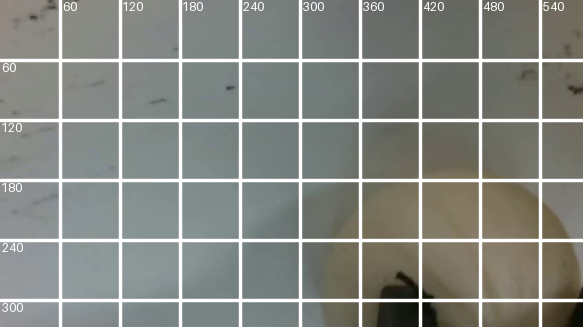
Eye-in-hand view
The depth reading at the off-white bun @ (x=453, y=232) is 12 centimeters.
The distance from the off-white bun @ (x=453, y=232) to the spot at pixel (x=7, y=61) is 10 centimeters.
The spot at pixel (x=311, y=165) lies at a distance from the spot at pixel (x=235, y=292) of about 4 centimeters.
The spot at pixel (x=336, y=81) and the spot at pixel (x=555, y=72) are 5 centimeters apart.
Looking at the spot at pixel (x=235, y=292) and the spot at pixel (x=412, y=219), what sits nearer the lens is the spot at pixel (x=412, y=219).
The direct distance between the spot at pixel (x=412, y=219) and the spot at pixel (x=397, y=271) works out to 1 centimeter.
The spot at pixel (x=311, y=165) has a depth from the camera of 15 centimeters.
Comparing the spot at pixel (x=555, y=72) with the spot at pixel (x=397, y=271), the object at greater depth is the spot at pixel (x=555, y=72).
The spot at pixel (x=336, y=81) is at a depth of 14 centimeters.
